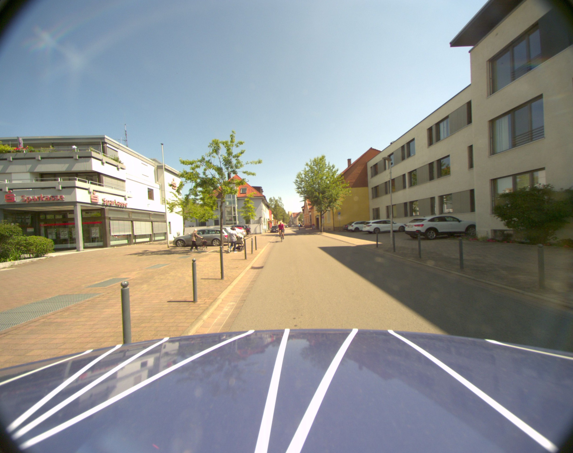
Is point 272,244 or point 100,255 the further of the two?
point 272,244

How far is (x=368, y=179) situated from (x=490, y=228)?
22981 millimetres

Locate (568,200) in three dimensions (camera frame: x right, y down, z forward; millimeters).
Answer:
(10152, -1007, 7274)

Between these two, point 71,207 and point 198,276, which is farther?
point 71,207

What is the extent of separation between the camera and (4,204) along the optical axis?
13537mm

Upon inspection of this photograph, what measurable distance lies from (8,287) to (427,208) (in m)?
26.5

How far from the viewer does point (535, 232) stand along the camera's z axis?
834cm

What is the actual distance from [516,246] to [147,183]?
2972 centimetres

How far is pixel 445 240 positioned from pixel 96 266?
1990cm

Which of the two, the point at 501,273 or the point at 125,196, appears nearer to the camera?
the point at 501,273

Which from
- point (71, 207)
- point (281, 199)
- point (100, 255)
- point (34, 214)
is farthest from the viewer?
point (281, 199)

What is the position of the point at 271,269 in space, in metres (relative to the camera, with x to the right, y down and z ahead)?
(-0.63, 1.60, 7.98)

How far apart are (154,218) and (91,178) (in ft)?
20.6

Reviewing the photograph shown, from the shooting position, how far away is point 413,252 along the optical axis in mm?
9860

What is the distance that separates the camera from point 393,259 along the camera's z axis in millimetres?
8555

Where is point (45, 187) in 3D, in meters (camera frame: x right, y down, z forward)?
(-16.35, -2.82, 13.60)

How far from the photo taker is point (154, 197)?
2372 centimetres

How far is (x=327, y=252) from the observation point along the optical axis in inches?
434

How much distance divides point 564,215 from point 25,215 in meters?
31.9

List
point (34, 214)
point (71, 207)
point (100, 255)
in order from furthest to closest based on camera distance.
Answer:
point (34, 214)
point (71, 207)
point (100, 255)

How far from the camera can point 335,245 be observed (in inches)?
559

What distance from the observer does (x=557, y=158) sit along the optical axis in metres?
8.41

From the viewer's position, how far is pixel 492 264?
6.68 meters
